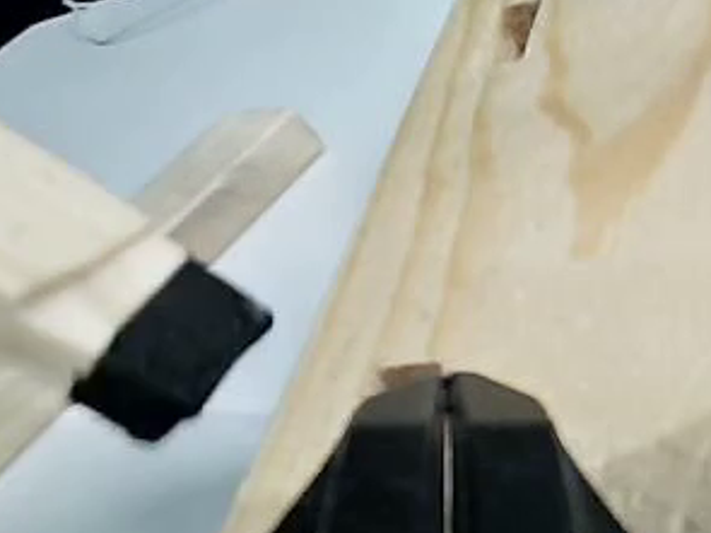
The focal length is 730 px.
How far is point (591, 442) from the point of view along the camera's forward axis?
0.096 m

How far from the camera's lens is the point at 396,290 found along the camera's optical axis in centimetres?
14.1

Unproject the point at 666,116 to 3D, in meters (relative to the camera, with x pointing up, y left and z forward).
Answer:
(0.029, -0.062, 0.146)

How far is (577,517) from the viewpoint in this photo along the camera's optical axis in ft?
0.217

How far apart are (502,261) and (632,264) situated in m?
0.024

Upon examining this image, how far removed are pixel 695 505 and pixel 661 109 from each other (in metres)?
0.091

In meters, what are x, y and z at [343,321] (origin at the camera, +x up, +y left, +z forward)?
(-0.011, 0.002, 0.140)

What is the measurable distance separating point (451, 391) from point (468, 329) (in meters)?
0.033

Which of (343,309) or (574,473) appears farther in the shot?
(343,309)

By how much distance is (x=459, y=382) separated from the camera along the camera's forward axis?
9.4 centimetres

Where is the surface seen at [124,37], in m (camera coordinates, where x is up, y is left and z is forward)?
(0.170, 0.173, 0.607)

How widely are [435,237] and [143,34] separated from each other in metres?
0.494

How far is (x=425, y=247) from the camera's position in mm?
148

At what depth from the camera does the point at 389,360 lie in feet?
0.413

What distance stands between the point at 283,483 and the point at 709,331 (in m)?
0.068

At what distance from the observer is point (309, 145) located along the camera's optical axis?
0.850 ft

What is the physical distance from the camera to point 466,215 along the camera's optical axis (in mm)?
150

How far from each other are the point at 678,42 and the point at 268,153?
0.130 metres

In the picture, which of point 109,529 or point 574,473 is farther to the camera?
point 109,529

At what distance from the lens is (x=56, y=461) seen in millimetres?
199
